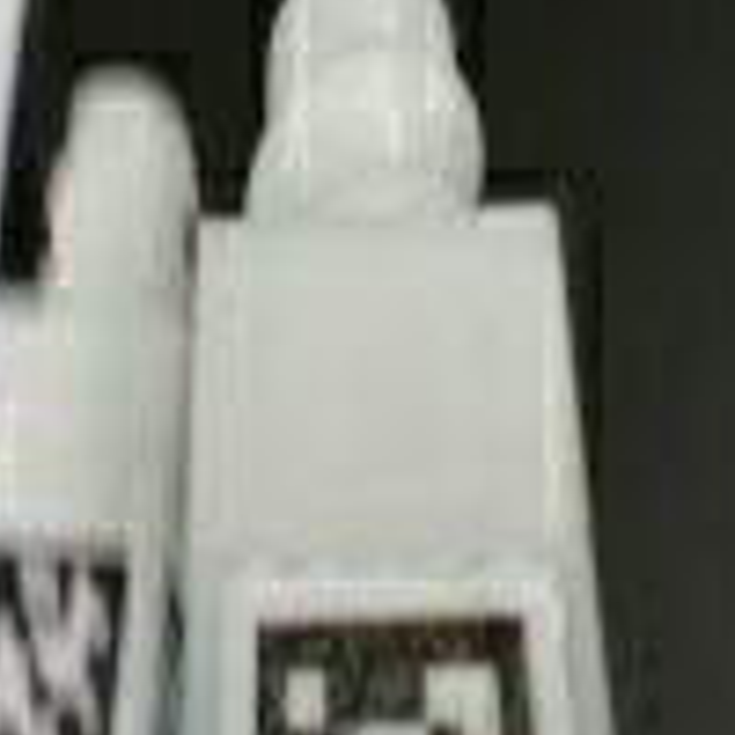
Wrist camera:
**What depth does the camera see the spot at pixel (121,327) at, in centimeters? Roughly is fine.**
about 16 cm

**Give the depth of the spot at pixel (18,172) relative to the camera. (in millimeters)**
about 205 mm

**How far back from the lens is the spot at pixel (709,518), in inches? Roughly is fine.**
about 7 in

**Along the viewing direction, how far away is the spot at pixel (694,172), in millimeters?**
about 204 mm

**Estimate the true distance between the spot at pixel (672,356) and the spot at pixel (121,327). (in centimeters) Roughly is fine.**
about 9 cm

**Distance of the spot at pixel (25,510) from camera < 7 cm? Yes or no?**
no

